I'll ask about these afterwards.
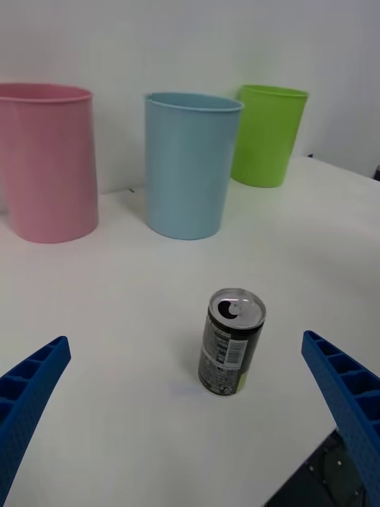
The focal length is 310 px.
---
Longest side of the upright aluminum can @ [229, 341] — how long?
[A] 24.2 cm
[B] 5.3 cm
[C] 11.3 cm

C

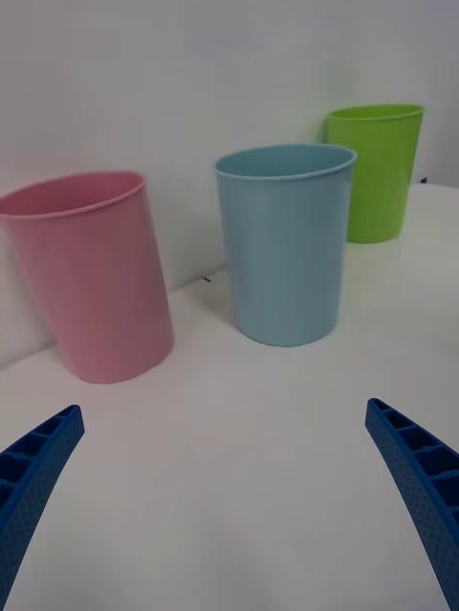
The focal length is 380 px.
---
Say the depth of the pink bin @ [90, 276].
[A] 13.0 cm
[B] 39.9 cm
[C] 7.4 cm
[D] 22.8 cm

B

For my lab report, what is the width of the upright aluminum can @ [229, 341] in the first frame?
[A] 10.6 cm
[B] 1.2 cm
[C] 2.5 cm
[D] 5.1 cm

D

